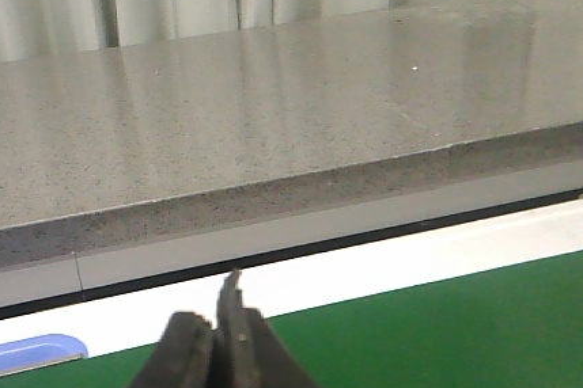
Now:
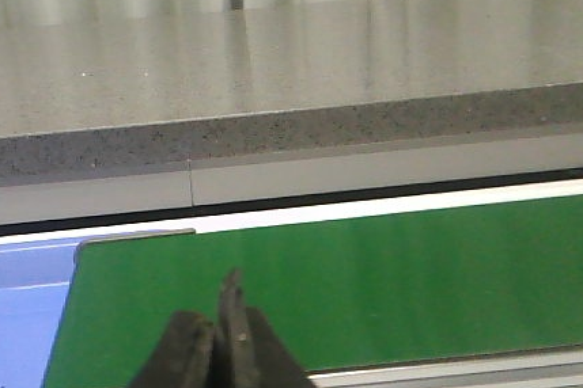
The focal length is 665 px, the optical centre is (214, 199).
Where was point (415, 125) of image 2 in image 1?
[283, 200]
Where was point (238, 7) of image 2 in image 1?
[114, 44]
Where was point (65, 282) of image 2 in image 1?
out of view
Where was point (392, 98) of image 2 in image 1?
[260, 178]
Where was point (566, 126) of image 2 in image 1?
[414, 189]
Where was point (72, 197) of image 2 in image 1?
out of view
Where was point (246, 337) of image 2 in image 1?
on the gripper
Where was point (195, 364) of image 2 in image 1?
on the gripper
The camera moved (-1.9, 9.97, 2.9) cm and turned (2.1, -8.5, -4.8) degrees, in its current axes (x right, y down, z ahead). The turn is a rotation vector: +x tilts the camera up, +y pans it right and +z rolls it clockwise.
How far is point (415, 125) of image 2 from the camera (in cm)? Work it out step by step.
Match in image 1: (283, 200)
Lens distortion: small
Corrected for the turn = (283, 200) rotated by (-2.1, 8.5, 4.8) degrees = (384, 235)
Parallax in y = 235 - 125 = 110 px
Pixels from centre = 235 - 199 = 36 px
Depth = (focal length · move down - pixels from centre · move ahead) / parallax = (665 · 9.97 - 36 · 2.9) / 110 = (6630.05 - 104.4) / 110 = 6525.65 / 110 = 59.3 cm
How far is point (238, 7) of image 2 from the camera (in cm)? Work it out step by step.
Match in image 1: (114, 44)
Lens distortion: small
Corrected for the turn = (114, 44) rotated by (-2.1, 8.5, 4.8) degrees = (226, 67)
Parallax in y = 67 - 7 = 60 px
Pixels from centre = 67 - 199 = -132 px
Depth = (focal length · move down - pixels from centre · move ahead) / parallax = (665 · 9.97 - (-132) · 2.9) / 60 = (6630.05 - (-382.8)) / 60 = 7012.85 / 60 = 116.9 cm
